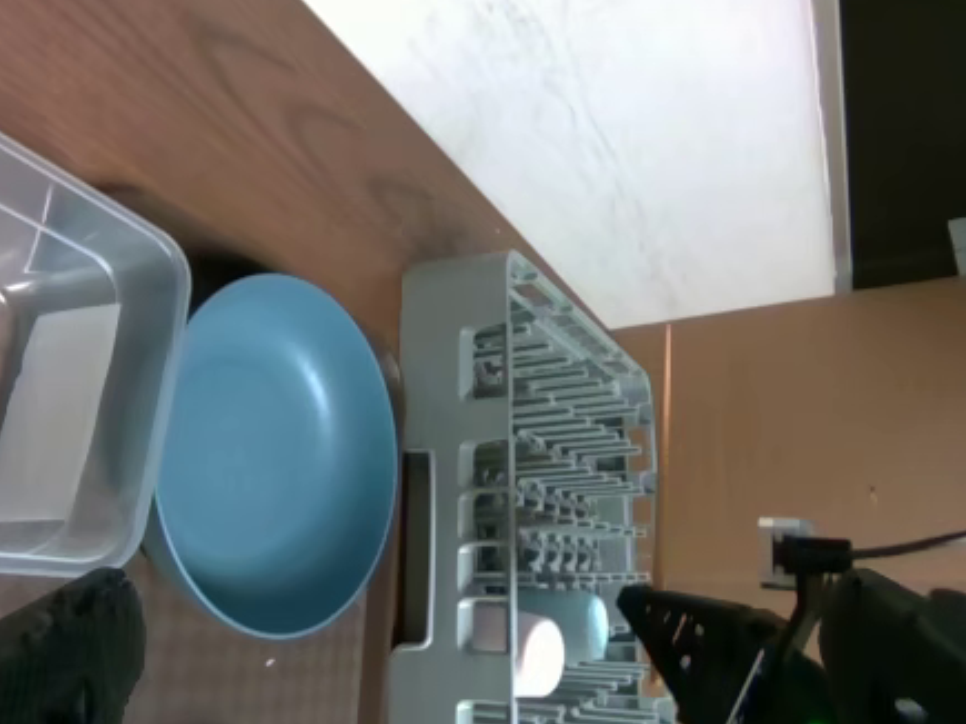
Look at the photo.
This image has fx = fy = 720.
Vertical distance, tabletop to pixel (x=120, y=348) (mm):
71
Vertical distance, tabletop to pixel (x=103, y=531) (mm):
87
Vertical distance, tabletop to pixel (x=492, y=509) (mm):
81
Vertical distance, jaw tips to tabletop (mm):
278
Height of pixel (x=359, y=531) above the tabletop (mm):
37
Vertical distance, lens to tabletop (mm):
325
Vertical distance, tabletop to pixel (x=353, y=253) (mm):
0
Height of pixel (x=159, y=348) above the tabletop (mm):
91
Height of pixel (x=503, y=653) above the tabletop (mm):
88
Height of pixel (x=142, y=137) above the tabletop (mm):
0
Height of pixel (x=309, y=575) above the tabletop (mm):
22
